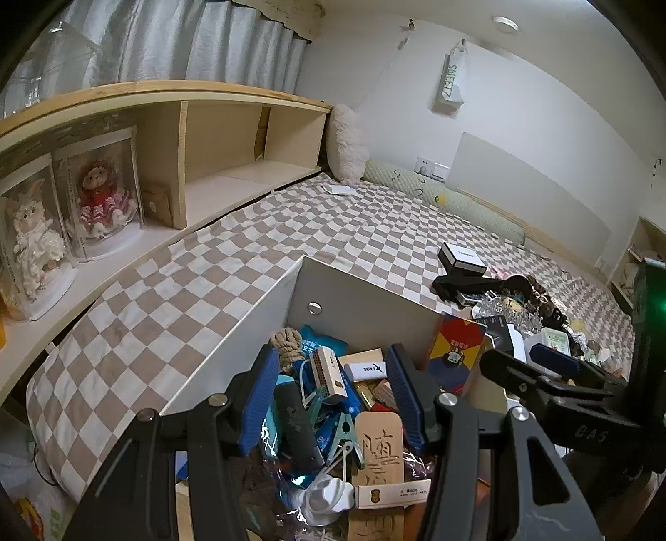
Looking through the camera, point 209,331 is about 12.0 inches away.
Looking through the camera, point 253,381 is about 3.4 inches away.
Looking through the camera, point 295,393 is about 7.7 inches away.
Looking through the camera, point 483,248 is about 33.4 inches away.
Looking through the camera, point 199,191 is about 23.2 inches away.
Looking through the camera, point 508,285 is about 21.5 inches away.
